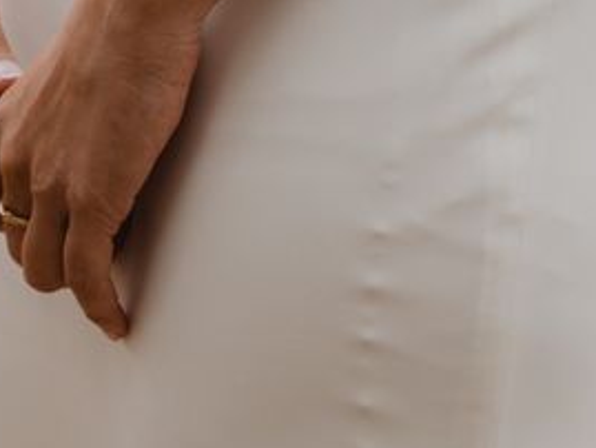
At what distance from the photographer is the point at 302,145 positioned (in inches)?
33.3

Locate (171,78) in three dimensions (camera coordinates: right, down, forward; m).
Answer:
(-0.06, -0.06, 0.84)

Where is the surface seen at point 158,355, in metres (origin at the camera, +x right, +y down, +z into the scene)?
(-0.07, 0.06, 0.91)

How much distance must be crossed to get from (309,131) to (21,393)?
0.26 meters

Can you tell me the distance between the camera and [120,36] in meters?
0.83

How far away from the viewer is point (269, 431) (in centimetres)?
87

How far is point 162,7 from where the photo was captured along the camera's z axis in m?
0.82

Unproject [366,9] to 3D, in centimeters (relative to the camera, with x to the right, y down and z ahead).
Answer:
(3, -9, 84)

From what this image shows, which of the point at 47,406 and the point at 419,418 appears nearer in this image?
the point at 419,418

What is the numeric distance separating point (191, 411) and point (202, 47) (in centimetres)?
17

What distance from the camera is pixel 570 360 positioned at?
33.7 inches

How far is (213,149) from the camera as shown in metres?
0.87

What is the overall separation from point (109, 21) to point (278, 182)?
10 cm

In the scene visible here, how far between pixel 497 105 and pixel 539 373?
0.12 m

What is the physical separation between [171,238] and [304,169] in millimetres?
81

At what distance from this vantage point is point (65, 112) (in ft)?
2.78

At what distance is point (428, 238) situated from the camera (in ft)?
2.73

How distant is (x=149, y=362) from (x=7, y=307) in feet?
0.43

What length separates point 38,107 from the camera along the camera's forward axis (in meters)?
0.86

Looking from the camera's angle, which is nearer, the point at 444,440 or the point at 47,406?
the point at 444,440
